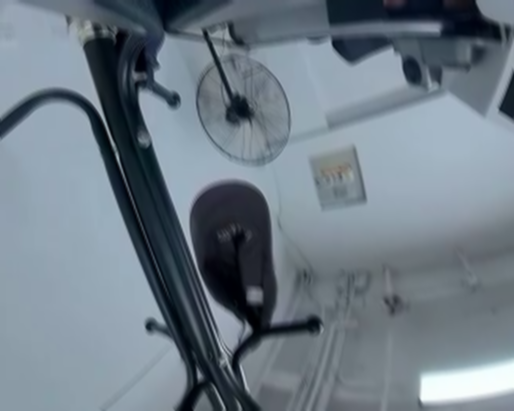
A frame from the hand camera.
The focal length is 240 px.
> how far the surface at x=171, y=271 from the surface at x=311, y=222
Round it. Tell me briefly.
Somewhere around 2.4 m.
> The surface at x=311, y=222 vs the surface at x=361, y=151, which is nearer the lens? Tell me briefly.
Looks like the surface at x=361, y=151.
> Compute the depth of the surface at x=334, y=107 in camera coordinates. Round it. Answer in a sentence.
It's about 2.1 m away.
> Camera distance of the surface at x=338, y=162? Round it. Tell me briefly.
2.3 m from the camera.
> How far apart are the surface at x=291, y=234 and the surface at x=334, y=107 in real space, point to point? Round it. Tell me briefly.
Just about 1.3 m.
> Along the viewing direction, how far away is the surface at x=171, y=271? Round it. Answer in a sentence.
The camera is 0.2 m from the surface at x=171, y=271.
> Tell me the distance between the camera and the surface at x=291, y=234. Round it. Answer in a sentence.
The camera is 2.7 m from the surface at x=291, y=234.
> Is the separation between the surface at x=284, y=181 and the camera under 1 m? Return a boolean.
false
